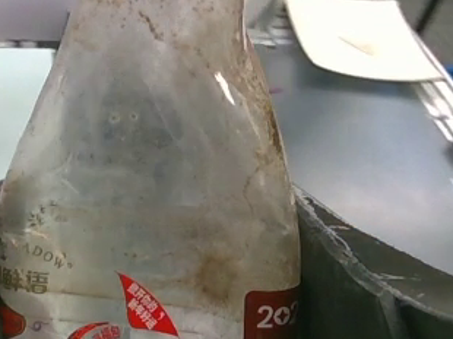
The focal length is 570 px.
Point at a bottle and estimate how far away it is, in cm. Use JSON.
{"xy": [146, 231], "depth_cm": 10.6}
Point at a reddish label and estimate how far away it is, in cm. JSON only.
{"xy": [271, 311], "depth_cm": 11.2}
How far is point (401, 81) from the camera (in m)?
0.85
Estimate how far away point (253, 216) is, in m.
0.11
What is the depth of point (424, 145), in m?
0.79
